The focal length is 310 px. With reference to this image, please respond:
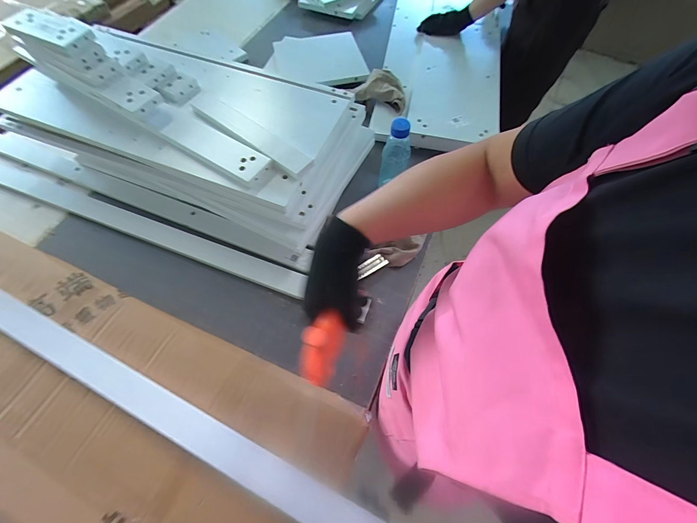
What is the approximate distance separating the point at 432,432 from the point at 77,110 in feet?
3.03

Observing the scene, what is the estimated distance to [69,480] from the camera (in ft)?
1.50

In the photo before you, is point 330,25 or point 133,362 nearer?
point 133,362

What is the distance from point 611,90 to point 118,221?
87.5 cm

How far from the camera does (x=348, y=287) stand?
1.116ft

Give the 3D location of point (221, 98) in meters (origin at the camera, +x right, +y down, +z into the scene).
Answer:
(-0.275, -0.353, 0.671)

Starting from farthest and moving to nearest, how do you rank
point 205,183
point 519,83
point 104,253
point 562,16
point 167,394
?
point 519,83, point 562,16, point 104,253, point 205,183, point 167,394

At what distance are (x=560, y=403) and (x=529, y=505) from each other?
5.6 cm

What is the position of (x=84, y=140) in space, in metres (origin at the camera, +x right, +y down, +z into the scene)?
(-0.553, -0.254, 0.647)

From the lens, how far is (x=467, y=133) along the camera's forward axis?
80.6cm

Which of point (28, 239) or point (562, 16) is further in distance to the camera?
point (562, 16)

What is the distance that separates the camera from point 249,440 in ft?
1.53

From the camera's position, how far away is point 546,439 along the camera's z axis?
0.17 meters

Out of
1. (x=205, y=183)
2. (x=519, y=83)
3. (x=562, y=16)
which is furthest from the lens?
(x=519, y=83)

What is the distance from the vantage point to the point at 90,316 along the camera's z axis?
56.7 centimetres

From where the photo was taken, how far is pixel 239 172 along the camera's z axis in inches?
22.83

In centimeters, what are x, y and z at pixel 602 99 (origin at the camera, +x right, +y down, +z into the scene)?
(18.7, -11.9, 22.7)

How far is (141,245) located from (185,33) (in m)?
0.75

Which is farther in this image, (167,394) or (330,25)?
(330,25)

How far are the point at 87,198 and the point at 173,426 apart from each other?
2.016 ft

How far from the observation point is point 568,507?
0.477ft

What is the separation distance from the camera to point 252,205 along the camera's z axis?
59.8 centimetres

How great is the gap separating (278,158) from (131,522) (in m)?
0.61
